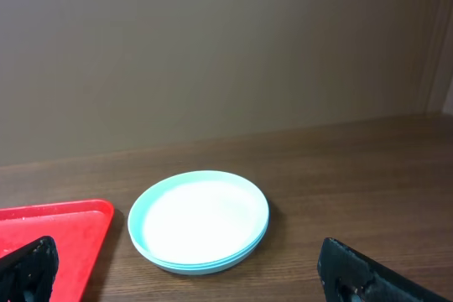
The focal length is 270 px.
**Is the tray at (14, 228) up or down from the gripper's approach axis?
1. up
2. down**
2

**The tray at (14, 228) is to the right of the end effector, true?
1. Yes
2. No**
2

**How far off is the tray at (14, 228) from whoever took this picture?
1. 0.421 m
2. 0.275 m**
1

